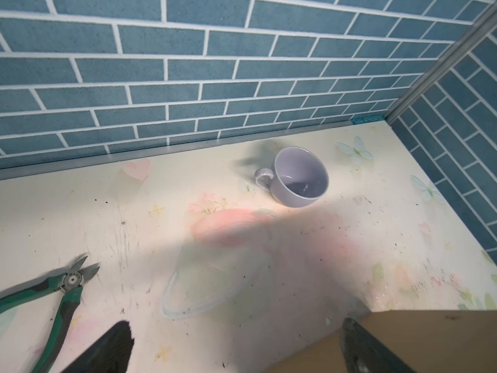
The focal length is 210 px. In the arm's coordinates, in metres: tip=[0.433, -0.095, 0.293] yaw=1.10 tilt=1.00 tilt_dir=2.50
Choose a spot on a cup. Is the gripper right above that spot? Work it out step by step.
Cup: at (297, 175)
Spot straight below the gripper: (190, 326)
Offset right in the picture: about 0.210 m
Offset up in the picture: about 0.280 m
Picture right, in the arm's axes = (cos(yaw), sin(yaw)) = (cos(1.10), sin(1.10)) = (0.454, 0.891)
Picture up, in the arm's axes = (-sin(yaw), cos(yaw)) = (-0.891, 0.454)
Move = offset right * picture right + offset up * picture up = 0.210 * (0.454, 0.891) + 0.280 * (-0.891, 0.454) = (-0.154, 0.314) m
Goal = tip + move = (0.433, -0.095) + (-0.154, 0.314) = (0.279, 0.219) m
Distance to move = sqrt((-0.154)^2 + 0.314^2) = 0.350 m
Lined up (within 0.02 m)? 0.350 >= 0.02, so no
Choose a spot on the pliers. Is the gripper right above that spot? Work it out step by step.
Pliers: at (69, 282)
Spot straight below the gripper: (190, 326)
Offset right in the picture: about -0.184 m
Offset up in the picture: about 0.055 m
Picture right, in the arm's axes = (cos(yaw), sin(yaw)) = (cos(1.10), sin(1.10)) = (0.454, 0.891)
Picture up, in the arm's axes = (-sin(yaw), cos(yaw)) = (-0.891, 0.454)
Move = offset right * picture right + offset up * picture up = -0.184 * (0.454, 0.891) + 0.055 * (-0.891, 0.454) = (-0.133, -0.139) m
Goal = tip + move = (0.433, -0.095) + (-0.133, -0.139) = (0.300, -0.234) m
Distance to move = sqrt((-0.133)^2 + (-0.139)^2) = 0.192 m
Lined up (within 0.02 m)? 0.192 >= 0.02, so no
